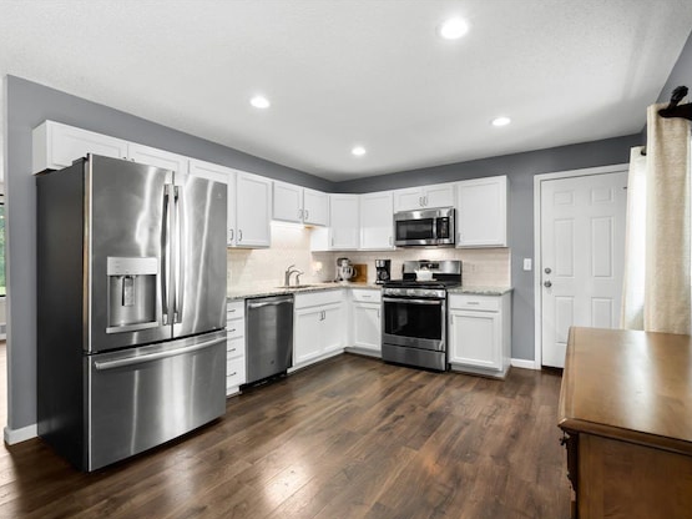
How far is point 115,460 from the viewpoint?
84.5 inches

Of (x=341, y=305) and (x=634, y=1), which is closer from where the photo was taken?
(x=634, y=1)

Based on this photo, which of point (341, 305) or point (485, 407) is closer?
point (485, 407)

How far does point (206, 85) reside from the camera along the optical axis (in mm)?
2600

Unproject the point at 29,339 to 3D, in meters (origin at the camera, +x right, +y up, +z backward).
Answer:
(-2.21, -0.56, -2.50)

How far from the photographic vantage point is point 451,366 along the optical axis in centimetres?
404

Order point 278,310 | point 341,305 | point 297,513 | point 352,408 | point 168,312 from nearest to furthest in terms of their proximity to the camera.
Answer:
1. point 297,513
2. point 168,312
3. point 352,408
4. point 278,310
5. point 341,305

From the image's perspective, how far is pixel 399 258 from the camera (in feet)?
16.4

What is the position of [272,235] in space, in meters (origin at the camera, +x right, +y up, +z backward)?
(-0.94, 0.31, -4.62)

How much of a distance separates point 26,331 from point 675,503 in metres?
3.38

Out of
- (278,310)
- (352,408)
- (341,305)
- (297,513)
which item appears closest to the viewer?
(297,513)

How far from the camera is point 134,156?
2928mm

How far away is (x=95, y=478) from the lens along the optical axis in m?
2.04

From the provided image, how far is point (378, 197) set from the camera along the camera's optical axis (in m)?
4.92

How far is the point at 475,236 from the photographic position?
13.8 ft

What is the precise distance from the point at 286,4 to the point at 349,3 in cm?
31

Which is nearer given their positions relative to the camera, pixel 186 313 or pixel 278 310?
pixel 186 313

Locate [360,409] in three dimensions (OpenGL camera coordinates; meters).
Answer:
(0.13, -1.25, -2.97)

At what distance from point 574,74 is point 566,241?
2016 millimetres

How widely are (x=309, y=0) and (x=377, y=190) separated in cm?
357

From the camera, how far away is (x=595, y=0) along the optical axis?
5.82 feet

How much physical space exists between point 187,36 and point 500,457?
3.12m

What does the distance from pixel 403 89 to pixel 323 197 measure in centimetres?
247
